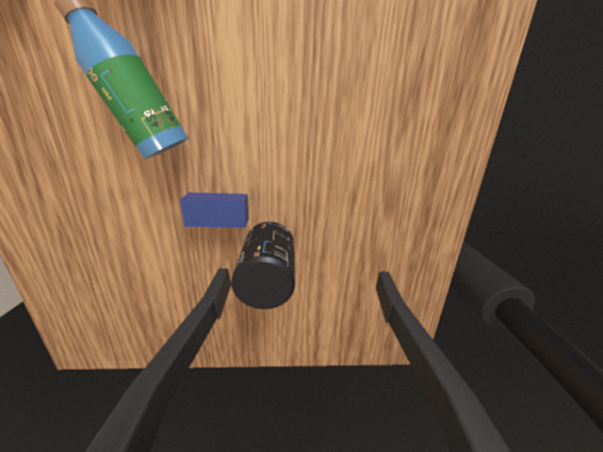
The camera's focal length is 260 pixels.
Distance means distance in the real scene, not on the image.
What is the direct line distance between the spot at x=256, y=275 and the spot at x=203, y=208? 120 millimeters
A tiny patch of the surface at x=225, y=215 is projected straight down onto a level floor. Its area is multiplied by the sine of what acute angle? 90°
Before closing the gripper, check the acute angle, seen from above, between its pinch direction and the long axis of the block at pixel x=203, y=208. 2°
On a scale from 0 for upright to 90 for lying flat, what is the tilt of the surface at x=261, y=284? 90°
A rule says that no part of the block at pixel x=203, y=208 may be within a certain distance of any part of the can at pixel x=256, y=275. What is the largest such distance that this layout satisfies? 12 millimeters
